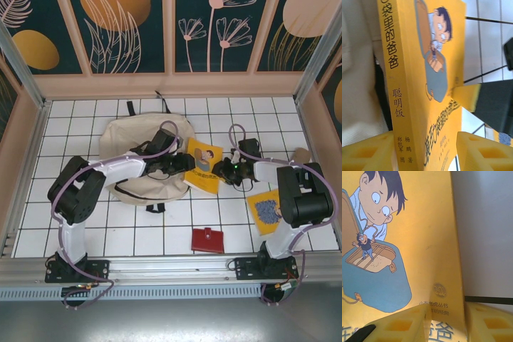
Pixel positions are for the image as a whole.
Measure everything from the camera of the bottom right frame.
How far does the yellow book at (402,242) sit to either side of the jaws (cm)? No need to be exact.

3 cm left or so.

